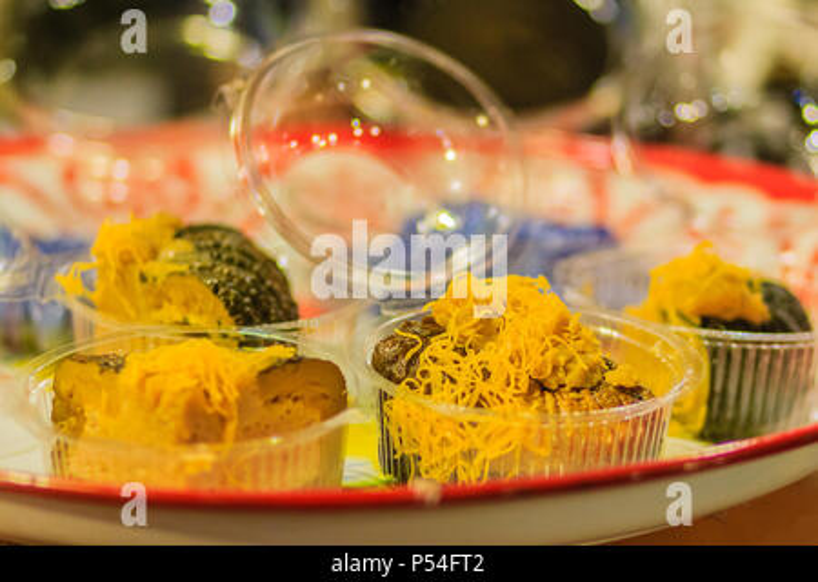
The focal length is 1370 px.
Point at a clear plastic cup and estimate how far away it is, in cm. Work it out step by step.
Pixel: (533, 435)
Endpoints: (380, 446), (697, 381)
Size in pixels = √((697 − 380)² + (446 − 381)²) = 324 px
Real size ≈ 6.8 cm
Depth = focal length × real size ÷ size in pixels = 1370 × 6.8 ÷ 324 = 28.8 cm
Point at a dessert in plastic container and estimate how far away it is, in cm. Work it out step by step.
Pixel: (191, 455)
Endpoints: (9, 404), (344, 437)
Size in pixels = √((344 − 9)² + (437 − 404)²) = 337 px
Real size ≈ 6.7 cm
Depth = focal length × real size ÷ size in pixels = 1370 × 6.7 ÷ 337 = 27.2 cm
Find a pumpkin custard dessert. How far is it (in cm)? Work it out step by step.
Pixel: (513, 390)
Endpoints: (386, 386), (677, 390)
Size in pixels = √((677 − 386)² + (390 − 386)²) = 291 px
Real size ≈ 6.2 cm
Depth = focal length × real size ÷ size in pixels = 1370 × 6.2 ÷ 291 = 29.2 cm
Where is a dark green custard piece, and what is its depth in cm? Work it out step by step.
Pixel: (240, 275)
Endpoints: (188, 226), (289, 321)
Size in pixels = √((289 − 188)² + (321 − 226)²) = 139 px
Real size ≈ 3.5 cm
Depth = focal length × real size ÷ size in pixels = 1370 × 3.5 ÷ 139 = 34.5 cm
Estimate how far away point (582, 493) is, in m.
0.26
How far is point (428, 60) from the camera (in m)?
0.40
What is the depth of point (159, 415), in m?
0.27
